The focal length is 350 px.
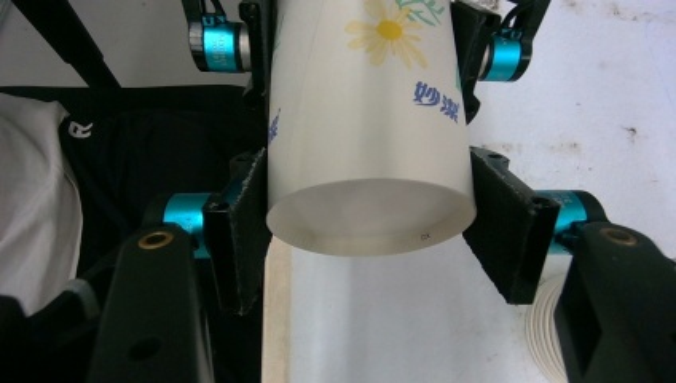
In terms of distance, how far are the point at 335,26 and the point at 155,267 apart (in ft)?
0.21

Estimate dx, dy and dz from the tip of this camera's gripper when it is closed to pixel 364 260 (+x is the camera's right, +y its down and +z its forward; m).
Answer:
(0.009, 0.039, 0.114)

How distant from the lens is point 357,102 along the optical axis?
3.03 inches

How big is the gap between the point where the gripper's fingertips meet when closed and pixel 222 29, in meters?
0.08

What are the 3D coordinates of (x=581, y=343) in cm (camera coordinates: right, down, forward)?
(4.6, 2.9, 6.6)

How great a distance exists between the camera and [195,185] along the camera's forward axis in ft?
1.25

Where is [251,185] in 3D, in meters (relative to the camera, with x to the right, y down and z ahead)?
(-0.021, -0.001, 0.086)

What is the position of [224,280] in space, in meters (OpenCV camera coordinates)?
(-0.026, 0.021, 0.081)

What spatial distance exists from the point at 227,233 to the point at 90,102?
0.50m

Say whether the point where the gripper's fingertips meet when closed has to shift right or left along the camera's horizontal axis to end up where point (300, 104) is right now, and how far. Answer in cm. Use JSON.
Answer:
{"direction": "left", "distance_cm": 1.8}

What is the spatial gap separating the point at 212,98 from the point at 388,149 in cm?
43.7

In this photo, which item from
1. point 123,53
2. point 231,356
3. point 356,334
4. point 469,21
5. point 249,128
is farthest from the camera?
point 123,53

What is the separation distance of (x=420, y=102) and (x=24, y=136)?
409mm

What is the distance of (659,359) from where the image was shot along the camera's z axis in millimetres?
46

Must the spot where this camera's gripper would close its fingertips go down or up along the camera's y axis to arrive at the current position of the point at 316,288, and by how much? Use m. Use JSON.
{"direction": "down", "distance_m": 0.055}

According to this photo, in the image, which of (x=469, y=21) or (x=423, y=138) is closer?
(x=423, y=138)

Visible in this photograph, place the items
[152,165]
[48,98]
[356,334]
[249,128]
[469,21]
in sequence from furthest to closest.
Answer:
[48,98], [249,128], [152,165], [356,334], [469,21]

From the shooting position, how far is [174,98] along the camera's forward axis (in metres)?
0.47

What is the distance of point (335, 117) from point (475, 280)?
188 mm

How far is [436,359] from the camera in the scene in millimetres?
209

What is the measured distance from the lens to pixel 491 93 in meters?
0.27

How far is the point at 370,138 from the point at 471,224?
4.5cm

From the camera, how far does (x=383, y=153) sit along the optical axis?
0.245 ft

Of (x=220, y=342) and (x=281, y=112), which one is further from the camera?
(x=220, y=342)

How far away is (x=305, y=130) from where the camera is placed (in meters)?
0.08

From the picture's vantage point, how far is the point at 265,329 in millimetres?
210

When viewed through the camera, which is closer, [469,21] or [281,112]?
[281,112]
